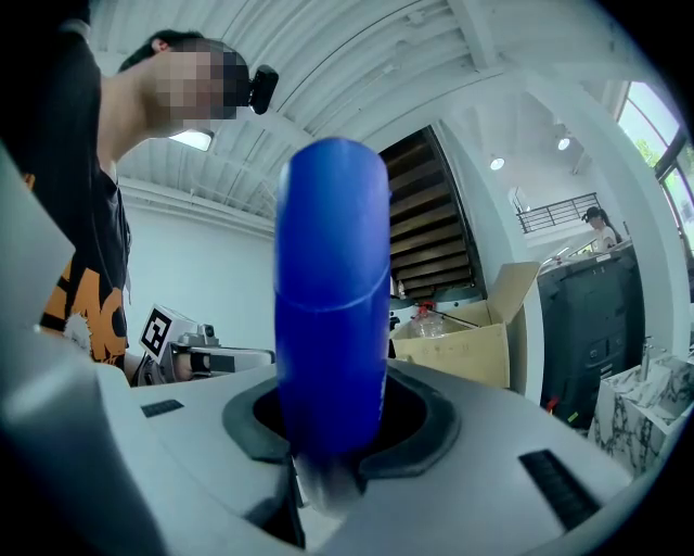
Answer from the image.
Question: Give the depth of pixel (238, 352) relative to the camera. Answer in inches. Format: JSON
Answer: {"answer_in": 6}

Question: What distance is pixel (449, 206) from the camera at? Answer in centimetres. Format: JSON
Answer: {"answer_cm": 166}

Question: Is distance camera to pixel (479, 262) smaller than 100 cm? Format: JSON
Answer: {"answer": false}

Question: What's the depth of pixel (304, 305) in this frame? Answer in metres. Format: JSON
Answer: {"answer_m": 0.05}

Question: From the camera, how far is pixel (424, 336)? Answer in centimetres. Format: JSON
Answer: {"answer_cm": 96}

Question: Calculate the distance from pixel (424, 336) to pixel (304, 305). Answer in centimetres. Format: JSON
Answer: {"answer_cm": 111}

